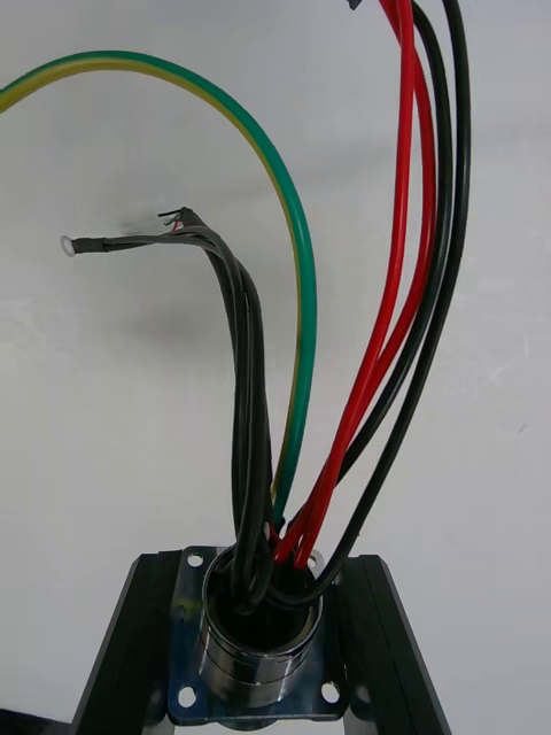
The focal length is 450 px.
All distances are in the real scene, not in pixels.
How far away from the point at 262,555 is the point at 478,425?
6.45 inches

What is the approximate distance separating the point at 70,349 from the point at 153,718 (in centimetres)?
21.0

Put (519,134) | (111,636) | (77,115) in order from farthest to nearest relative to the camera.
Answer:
(77,115), (519,134), (111,636)

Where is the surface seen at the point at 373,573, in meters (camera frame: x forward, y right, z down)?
(0.097, 0.022, 0.045)

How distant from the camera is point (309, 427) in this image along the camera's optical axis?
0.768 ft

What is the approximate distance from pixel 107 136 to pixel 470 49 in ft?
0.530

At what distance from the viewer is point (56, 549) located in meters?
0.294

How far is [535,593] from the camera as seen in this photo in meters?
0.234

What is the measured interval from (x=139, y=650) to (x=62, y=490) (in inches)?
8.95

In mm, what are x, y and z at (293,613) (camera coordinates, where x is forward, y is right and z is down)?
(88, 4, 49)

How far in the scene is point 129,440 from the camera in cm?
25.9

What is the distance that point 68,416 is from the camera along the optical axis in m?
0.262

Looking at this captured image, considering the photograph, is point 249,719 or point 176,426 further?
point 176,426

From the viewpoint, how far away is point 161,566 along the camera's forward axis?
3.90 inches

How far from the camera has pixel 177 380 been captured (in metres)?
0.242

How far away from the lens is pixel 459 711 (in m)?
0.265

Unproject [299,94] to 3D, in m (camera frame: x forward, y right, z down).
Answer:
(0.192, 0.012, -0.117)

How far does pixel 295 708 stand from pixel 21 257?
242 millimetres

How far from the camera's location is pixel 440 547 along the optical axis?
238 mm

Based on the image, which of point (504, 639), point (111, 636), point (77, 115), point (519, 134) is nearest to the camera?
point (111, 636)

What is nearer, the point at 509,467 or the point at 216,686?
the point at 216,686

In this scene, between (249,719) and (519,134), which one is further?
(519,134)

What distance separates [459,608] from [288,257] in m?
0.211
